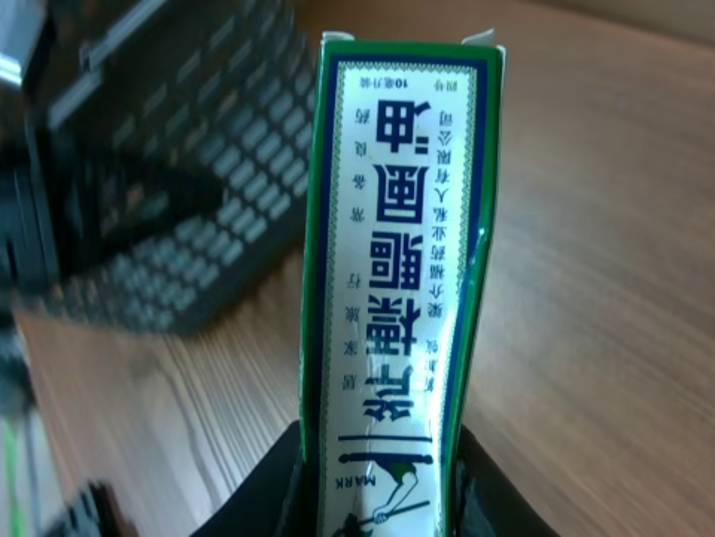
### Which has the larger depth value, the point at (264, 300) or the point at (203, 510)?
Farther: the point at (264, 300)

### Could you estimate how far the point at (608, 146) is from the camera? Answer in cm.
Around 42.7cm.

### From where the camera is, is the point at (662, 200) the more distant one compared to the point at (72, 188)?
yes

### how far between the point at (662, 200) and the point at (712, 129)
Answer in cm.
I get 7.8cm.

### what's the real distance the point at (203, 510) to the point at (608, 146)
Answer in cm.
About 50.9cm, straight-line.

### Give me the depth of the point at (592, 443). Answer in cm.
It's roughly 34.0cm from the lens.

